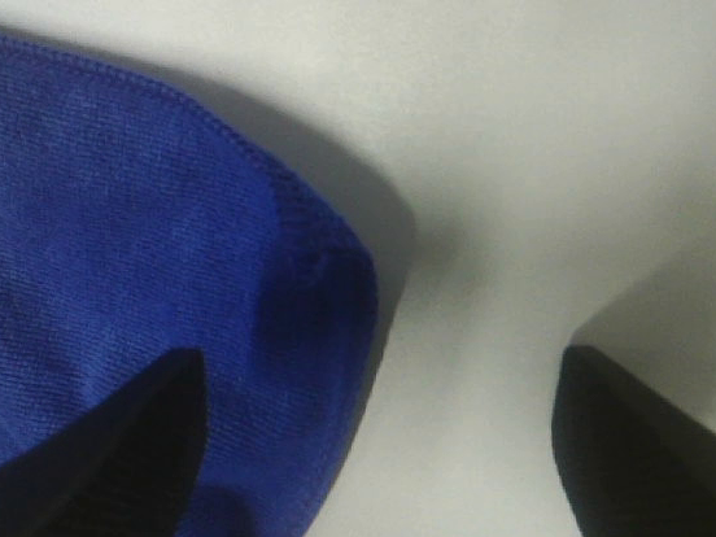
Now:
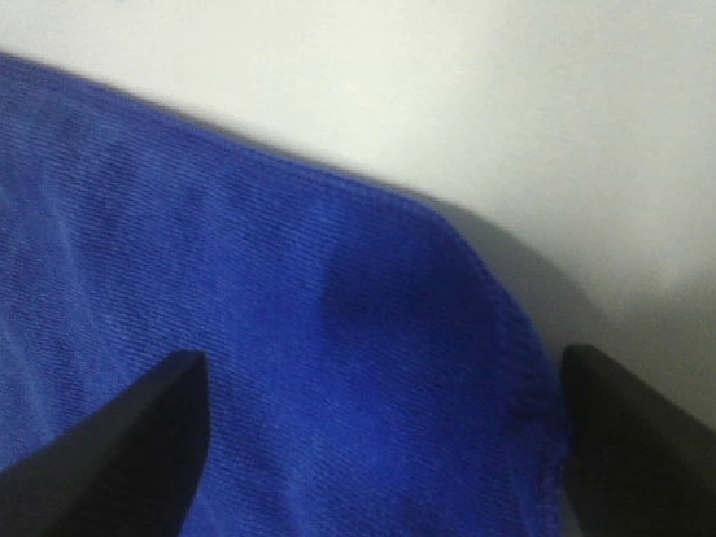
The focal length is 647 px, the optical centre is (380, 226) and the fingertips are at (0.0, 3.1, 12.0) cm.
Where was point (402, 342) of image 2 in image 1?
[180, 223]
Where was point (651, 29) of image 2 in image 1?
out of view
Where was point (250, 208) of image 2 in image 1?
[6, 99]
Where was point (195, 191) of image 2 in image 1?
out of view
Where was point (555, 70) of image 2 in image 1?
out of view
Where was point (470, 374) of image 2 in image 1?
[248, 244]
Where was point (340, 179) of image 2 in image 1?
[94, 59]
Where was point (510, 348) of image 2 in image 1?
[283, 210]
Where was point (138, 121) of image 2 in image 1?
out of view
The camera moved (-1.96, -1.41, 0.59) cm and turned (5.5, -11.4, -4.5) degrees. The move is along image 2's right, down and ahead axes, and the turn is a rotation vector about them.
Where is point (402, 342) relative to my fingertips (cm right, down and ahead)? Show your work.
In image 1: (180, 223)
Lens distortion: small
Without the rotation = (180, 223) rotated by (-5.5, 11.4, 4.5) degrees = (313, 274)
Parallax in x = 313 - 402 = -89 px
Pixels from centre = 313 - 380 = -67 px
Depth = (focal length * move right - pixels from centre * move ahead) / parallax = (647 * (-1.96) - (-67) * 0.59) / (-89) = (-1268.12 - (-39.53)) / (-89) = -1228.59 / (-89) = 13.8 cm
Right of the camera = (x - centre x) * depth / focal length = (402 - 380) * 13.8 / 647 = 0.5 cm
Down from the camera = (y - centre y) * depth / focal length = (342 - 226) * 13.8 / 647 = 2.5 cm
From the fingertips = (right, down, depth) - fingertips = (0.5, 2.5, 13.8) - (0.0, 3.1, 12.0) = (0.5, -0.6, 1.8) cm
Would closing now pinch that exact spot? no
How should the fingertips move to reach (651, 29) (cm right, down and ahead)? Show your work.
In image 1: out of view, so can't triangulate
Estimated depth ~ 11.0 cm
Right of the camera = (x - centre x) * depth / focal length = (651 - 380) * 11.0 / 647 = 4.6 cm
Down from the camera = (y - centre y) * depth / focal length = (29 - 226) * 11.0 / 647 = -3.3 cm
From the fingertips = (right, down, depth) - fingertips = (4.6, -3.3, 11.0) - (0.0, 3.1, 12.0) = (4.6, -6.4, -1.0) cm
Would closing now pinch that exact spot? no
